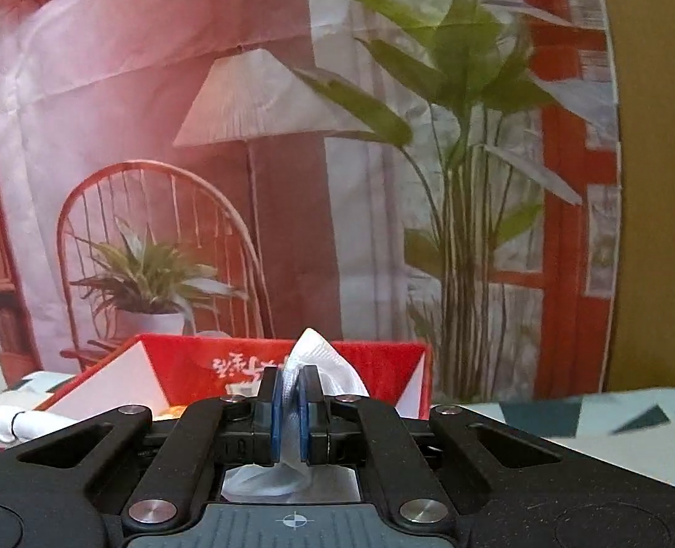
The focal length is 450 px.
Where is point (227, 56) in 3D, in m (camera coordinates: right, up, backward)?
(-0.148, 0.306, -0.582)

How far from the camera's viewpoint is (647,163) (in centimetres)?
48.5

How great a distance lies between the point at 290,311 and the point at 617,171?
50.5 cm

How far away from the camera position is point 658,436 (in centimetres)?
38.8

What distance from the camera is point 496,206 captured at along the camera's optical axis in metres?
0.569

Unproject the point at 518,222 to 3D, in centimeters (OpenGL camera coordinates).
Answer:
(23.7, 6.5, -56.8)

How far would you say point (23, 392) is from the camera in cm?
57.4

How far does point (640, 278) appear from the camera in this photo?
1.742 feet

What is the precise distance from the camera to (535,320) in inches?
23.39

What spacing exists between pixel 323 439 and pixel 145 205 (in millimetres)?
675

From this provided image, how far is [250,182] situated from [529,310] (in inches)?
16.77

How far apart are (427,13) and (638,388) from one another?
599mm

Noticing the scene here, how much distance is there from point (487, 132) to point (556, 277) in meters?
0.211

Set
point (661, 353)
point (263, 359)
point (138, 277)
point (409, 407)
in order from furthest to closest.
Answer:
point (138, 277), point (661, 353), point (263, 359), point (409, 407)

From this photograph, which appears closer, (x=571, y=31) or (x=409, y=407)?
(x=409, y=407)

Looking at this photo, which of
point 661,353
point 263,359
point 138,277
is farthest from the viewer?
point 138,277

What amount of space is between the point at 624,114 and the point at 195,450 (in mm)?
619

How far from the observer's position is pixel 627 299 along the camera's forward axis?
54.8 centimetres

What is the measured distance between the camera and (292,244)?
0.648 metres

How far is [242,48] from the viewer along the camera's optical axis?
57.5cm

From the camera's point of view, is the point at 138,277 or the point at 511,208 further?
the point at 138,277

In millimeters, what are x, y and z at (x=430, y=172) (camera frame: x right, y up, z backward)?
(121, 129, -579)

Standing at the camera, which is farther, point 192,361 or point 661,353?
point 661,353
